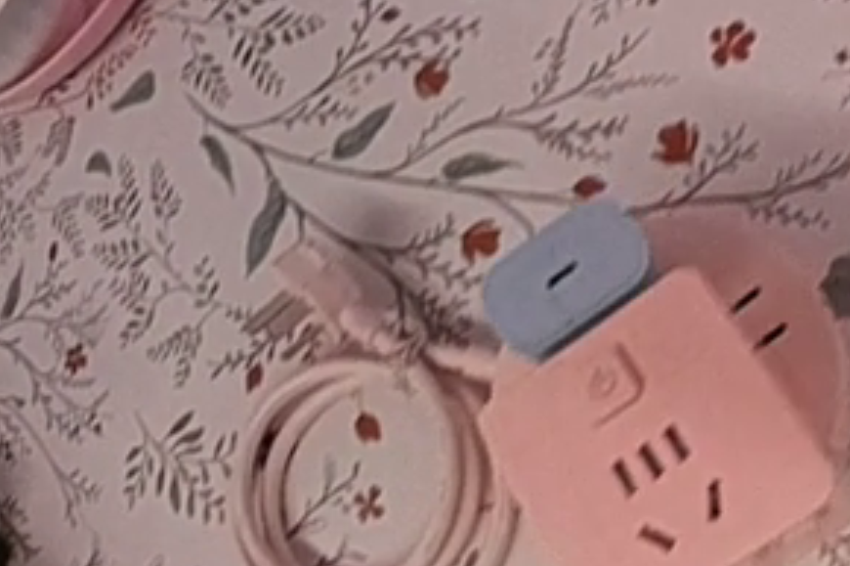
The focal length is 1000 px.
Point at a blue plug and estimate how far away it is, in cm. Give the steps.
Position in the image: (584, 262)
Edge pixels: (497, 327), (638, 227)
Span in the image = sqrt((638 - 497)^2 + (327 - 227)^2) = 173 px
Physical span ≈ 4.2 cm
Depth = focal length * physical span / span in the image = 1000 * 4.2 / 173 = 24.3 cm
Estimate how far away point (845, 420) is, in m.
0.242
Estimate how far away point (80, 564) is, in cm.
36.1
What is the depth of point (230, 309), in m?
0.380
